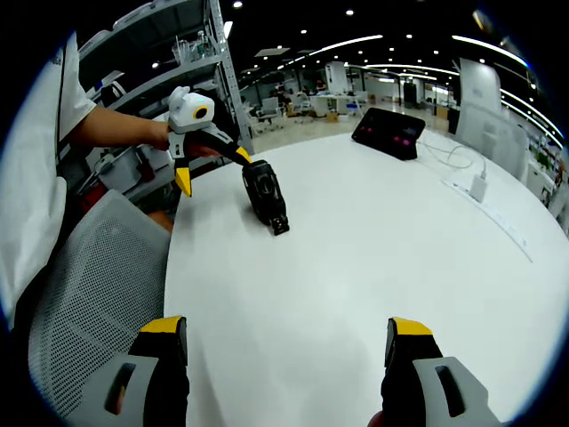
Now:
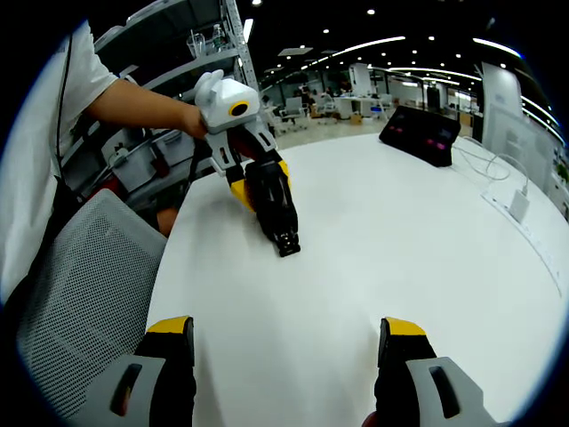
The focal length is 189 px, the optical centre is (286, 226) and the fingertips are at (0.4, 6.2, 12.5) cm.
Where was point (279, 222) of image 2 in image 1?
[272, 210]
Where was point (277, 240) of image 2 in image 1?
[271, 223]
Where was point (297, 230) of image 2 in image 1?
[286, 215]
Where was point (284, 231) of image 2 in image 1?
[276, 216]
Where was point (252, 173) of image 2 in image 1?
[249, 172]
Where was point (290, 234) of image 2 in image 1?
[280, 218]
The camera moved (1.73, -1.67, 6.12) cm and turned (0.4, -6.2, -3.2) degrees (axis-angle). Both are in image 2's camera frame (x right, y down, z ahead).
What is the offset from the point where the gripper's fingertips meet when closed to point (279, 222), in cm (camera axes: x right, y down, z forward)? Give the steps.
Same point in image 1: (272, 210)
Lens distortion: small
With the camera's turn undone = (272, 210) rotated by (-0.4, 6.2, 3.2) degrees = (293, 211)
Shift in x = 293 - 279 = 14 px
Pixels from centre = 293 - 286 = 7 px
Depth = (focal length · move right - pixels from centre · move ahead) / shift = (189 · 1.73 - 7 · 6.12) / 14 = (326.97 - 42.84) / 14 = 284.13 / 14 = 20.3 cm
Right of the camera = (x - centre x) · depth / focal length = (279 - 286) · 20.3 / 189 = -0.8 cm
Down from the camera = (y - centre y) · depth / focal length = (222 - 226) · 20.3 / 189 = -0.4 cm
Offset = (right, down, depth) - fingertips = (-0.8, -0.4, 20.3) - (0.4, 6.2, 12.5) = (-1.2, -6.6, 7.8) cm
Is that point where the fingertips would close? no
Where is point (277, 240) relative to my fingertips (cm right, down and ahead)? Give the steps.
Same point in image 1: (271, 223)
Lens distortion: too large to triangulate
Depth ≈ 21.5 cm
Right of the camera = (x - centre x) · depth / focal length = (277 - 286) · 21.5 / 189 = -1.0 cm
Down from the camera = (y - centre y) · depth / focal length = (240 - 226) · 21.5 / 189 = 1.6 cm
Offset = (right, down, depth) - fingertips = (-1.0, 1.6, 21.5) - (0.4, 6.2, 12.5) = (-1.4, -4.6, 9.0) cm
Is that point where the fingertips would close? no
